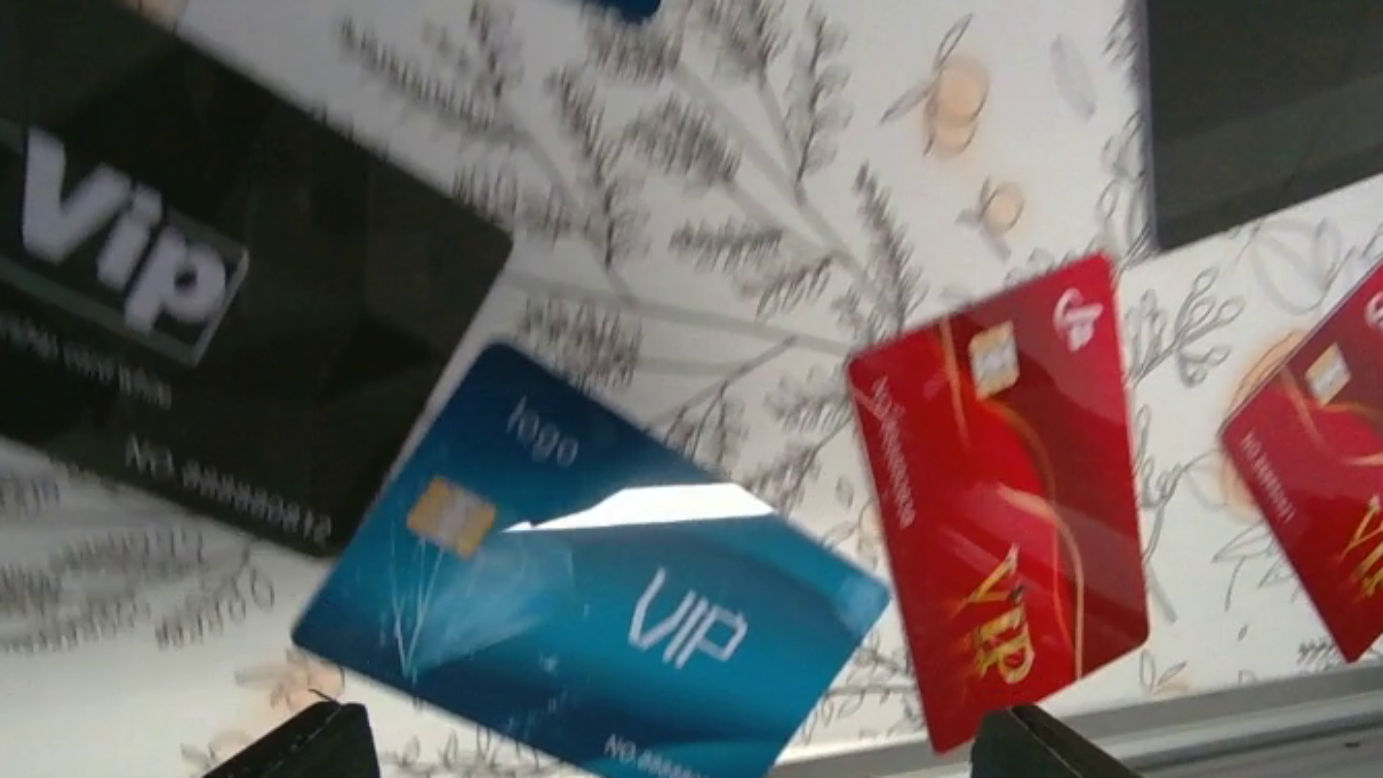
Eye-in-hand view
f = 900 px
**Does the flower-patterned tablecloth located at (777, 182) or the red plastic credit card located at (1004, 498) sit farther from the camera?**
The red plastic credit card.

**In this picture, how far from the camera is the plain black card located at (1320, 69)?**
~0.157 metres.

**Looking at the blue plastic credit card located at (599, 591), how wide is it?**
~0.053 metres.

